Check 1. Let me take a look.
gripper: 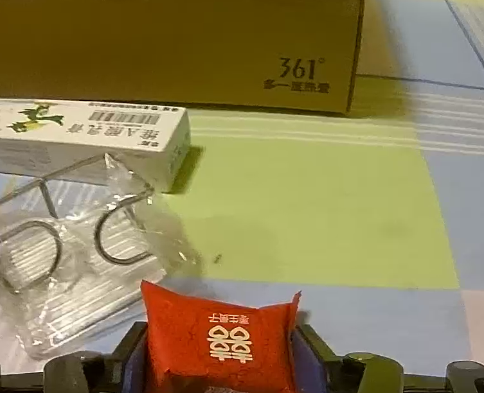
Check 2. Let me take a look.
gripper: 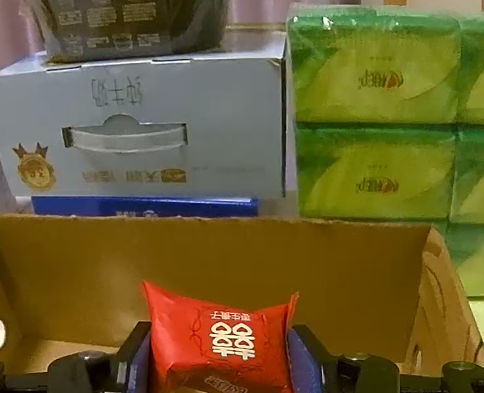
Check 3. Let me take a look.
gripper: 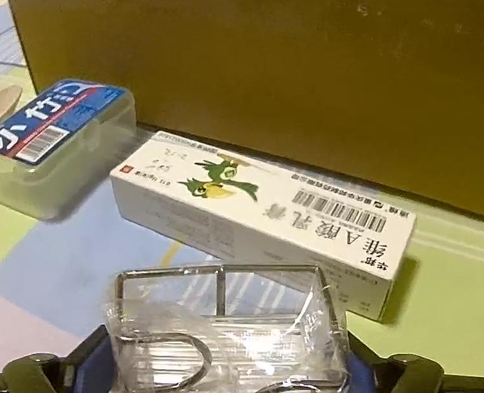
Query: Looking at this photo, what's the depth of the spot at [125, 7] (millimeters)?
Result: Depth: 221 mm.
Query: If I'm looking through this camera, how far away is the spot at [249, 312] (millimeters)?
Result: 132 mm or so.
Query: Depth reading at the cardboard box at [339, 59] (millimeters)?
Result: 194 mm from the camera.
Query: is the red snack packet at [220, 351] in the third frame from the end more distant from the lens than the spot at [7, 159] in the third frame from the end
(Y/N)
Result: N
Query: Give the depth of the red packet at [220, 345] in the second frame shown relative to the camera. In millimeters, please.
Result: 126 mm, roughly.
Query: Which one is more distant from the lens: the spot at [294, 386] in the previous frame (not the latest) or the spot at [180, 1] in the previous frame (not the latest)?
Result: the spot at [180, 1] in the previous frame (not the latest)
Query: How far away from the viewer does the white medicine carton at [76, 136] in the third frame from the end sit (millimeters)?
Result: Looks like 227 mm.
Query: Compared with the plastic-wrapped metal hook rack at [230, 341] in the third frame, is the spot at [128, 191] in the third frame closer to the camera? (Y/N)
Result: N
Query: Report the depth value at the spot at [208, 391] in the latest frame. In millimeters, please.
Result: It's roughly 117 mm from the lens.
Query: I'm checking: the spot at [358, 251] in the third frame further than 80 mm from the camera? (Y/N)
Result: Y
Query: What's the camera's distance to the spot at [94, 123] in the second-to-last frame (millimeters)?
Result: Roughly 401 mm from the viewpoint.
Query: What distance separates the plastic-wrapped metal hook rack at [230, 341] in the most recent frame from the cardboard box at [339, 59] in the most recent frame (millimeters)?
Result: Looks like 126 mm.
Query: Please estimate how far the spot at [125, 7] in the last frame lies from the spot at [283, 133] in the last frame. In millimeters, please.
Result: Estimated: 101 mm.
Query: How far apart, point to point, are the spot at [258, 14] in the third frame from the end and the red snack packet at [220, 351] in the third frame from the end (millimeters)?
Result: Approximately 177 mm.
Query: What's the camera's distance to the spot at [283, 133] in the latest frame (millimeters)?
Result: The spot at [283, 133] in the latest frame sits about 235 mm away.
